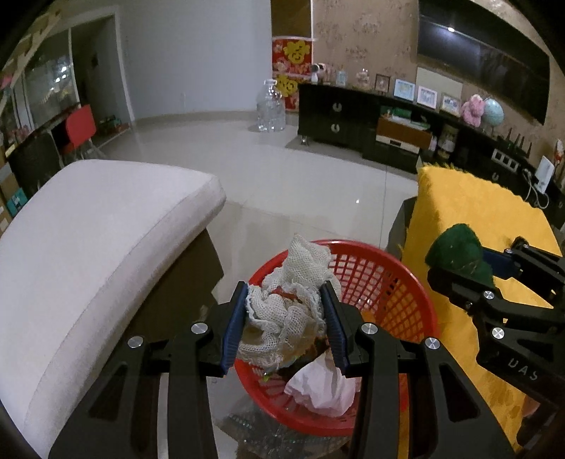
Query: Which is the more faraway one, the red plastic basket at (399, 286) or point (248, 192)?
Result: Point (248, 192), I'd say.
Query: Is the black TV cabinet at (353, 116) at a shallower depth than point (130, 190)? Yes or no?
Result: no
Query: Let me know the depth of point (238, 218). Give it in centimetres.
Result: It's about 89.6 centimeters away.
